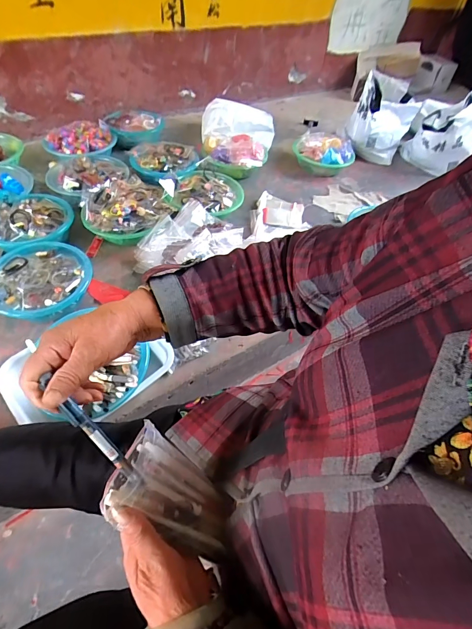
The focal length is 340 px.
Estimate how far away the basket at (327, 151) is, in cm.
130.1
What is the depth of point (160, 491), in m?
0.334
